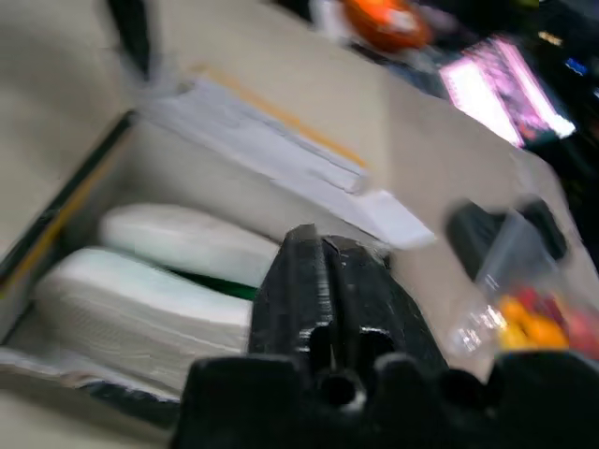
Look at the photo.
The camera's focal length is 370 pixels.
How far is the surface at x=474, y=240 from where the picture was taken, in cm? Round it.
36
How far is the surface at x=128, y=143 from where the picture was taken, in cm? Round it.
20
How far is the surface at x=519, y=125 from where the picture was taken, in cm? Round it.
78
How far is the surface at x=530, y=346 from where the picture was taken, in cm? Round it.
31
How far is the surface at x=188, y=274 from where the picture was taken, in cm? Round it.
20
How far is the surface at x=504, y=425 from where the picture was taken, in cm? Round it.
5
